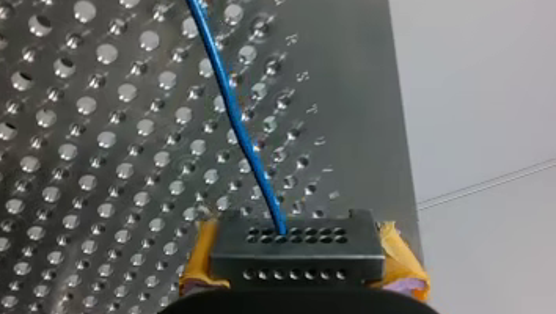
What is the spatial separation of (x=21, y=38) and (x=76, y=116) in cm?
4.1

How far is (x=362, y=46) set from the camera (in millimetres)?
236

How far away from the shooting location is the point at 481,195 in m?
1.152

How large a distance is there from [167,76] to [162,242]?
0.104 metres

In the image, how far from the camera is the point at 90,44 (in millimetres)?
214

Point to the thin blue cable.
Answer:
[226, 94]

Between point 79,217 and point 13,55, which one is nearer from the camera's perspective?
point 13,55

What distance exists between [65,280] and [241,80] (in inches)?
6.33

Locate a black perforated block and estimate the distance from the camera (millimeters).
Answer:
(299, 261), 107 millimeters

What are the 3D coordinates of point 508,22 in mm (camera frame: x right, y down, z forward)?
(466, -272, 961)

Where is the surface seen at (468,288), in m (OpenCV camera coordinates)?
(0.387, 0.266, 0.947)

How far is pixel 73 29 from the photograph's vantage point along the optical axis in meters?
0.209

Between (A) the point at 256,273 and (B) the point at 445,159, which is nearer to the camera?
(A) the point at 256,273

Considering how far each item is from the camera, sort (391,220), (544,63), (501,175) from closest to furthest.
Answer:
(391,220)
(544,63)
(501,175)

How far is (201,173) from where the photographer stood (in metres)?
0.258

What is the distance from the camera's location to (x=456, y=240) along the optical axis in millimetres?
1058

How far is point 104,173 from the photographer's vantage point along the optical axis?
24.9 centimetres

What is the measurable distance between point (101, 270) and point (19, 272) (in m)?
0.044

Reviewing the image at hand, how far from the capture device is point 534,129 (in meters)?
1.115
